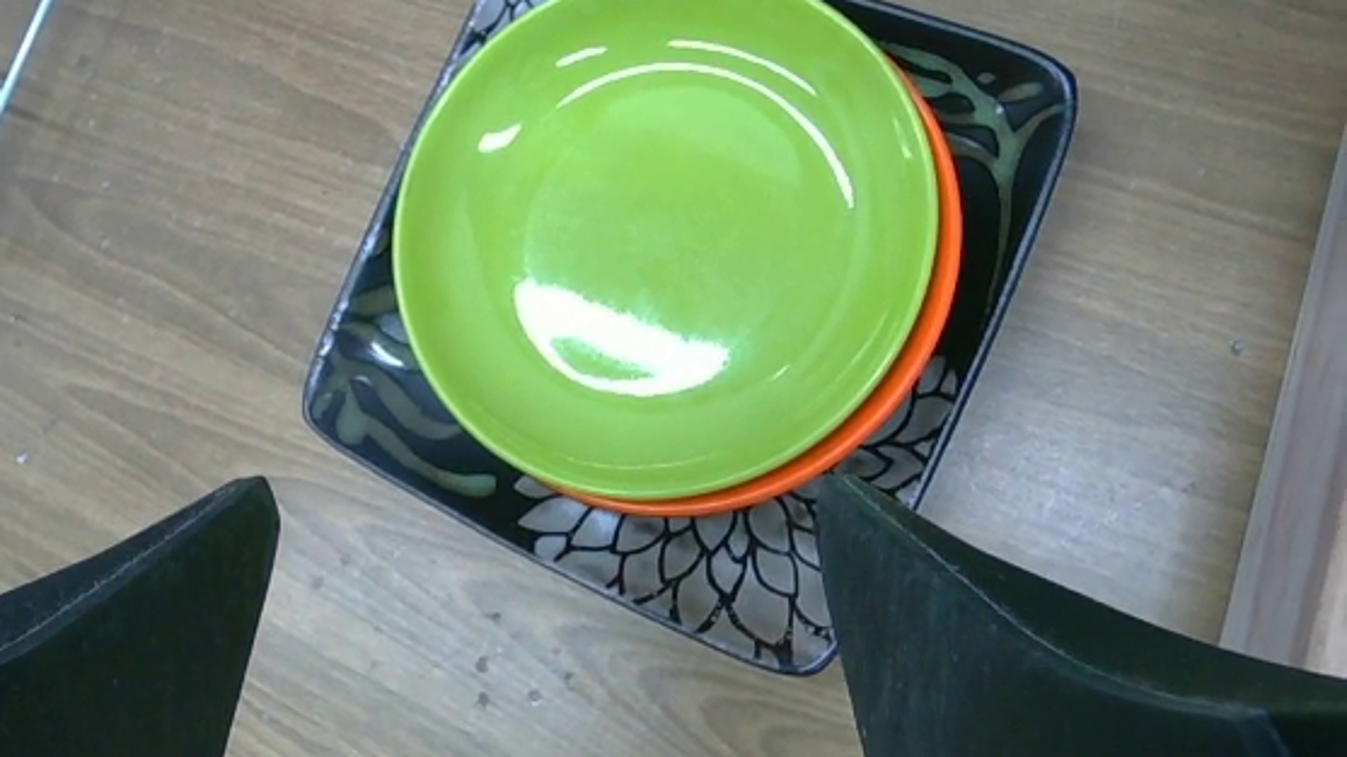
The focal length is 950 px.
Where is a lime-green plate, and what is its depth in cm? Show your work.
Pixel: (666, 211)
Opposite edges: (395, 232), (934, 232)
Size in the image = 934 - 395 = 539 px
Physical size ≈ 14.9 cm
Distance = focal length × physical size / size in the image = 950 × 14.9 / 539 = 26.3 cm
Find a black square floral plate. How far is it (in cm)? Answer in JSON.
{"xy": [731, 581], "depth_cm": 27.8}
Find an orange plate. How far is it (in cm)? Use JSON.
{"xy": [866, 419], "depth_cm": 23.6}
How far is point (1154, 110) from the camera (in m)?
0.281
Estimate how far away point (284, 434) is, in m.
0.347
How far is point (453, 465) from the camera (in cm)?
30.6
